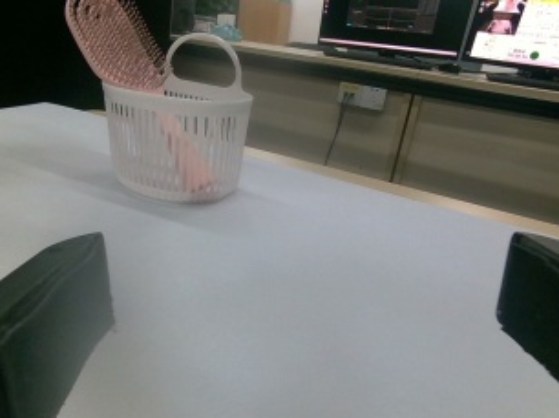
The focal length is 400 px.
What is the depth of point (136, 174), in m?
0.355
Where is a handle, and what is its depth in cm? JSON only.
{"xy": [200, 35], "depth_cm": 37.5}
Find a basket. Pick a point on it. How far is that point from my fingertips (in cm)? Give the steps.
Where the fingertips would meet: pixel (299, 248), depth: about 11.2 cm
Basket: pixel (178, 130), depth: about 32.4 cm
Forward = object depth - fingertip depth = 32.4 - 11.2 = 21.2 cm
Right of the fingertips: about -8.2 cm
Down from the fingertips: about -8.1 cm
Straight-line distance = sqrt(forward^2 + right^2 + down^2) = sqrt(21.2^2 + (-8.2)^2 + (-8.1)^2) = 24.1 cm
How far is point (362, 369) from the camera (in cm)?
20.6
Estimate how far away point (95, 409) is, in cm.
17.0
